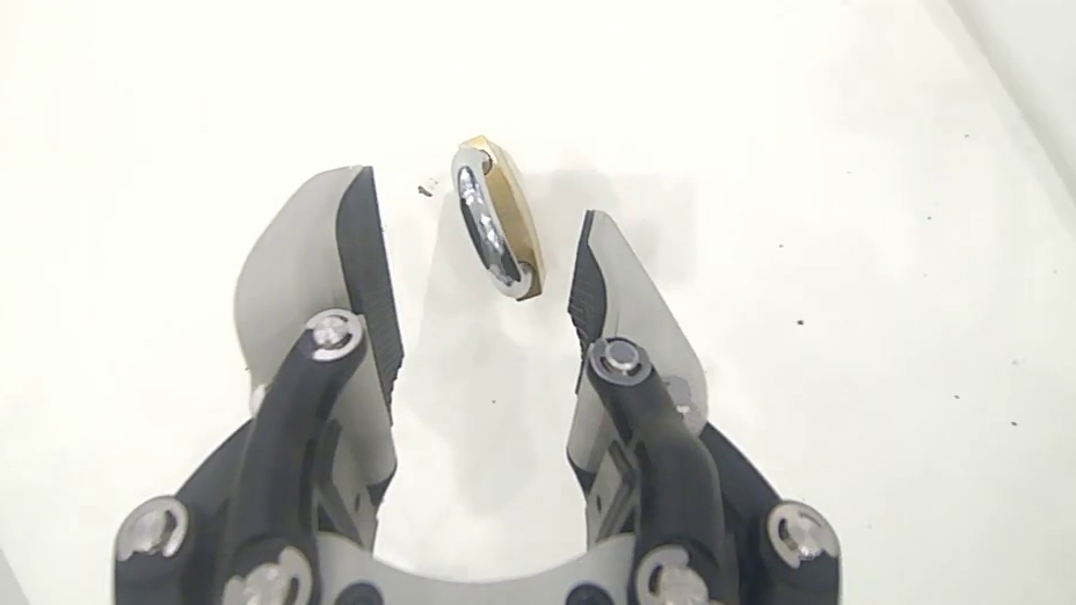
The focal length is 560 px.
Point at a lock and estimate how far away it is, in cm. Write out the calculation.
Location: (517, 220)
Edges: (471, 140), (524, 299)
Span in the image = √((524 - 471)² + (299 - 140)²) = 168 px
Actual span ≈ 4.6 cm
Depth = focal length · actual span / span in the image = 560 · 4.6 / 168 = 15.3 cm
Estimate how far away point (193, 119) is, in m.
0.193
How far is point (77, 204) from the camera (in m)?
0.202
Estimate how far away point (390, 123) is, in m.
0.184
